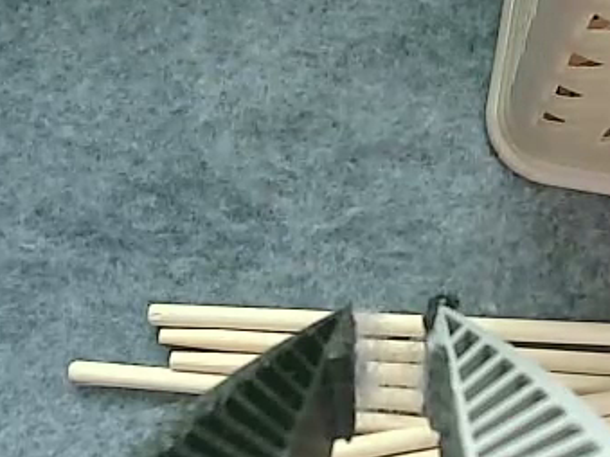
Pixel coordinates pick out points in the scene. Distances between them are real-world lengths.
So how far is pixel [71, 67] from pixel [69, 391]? 9.2 cm
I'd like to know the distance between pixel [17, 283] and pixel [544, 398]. 16.2 cm
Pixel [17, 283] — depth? 22.3 cm
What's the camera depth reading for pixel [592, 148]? 19.7 cm
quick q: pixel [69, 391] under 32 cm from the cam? yes
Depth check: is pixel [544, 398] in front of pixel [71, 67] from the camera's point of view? yes
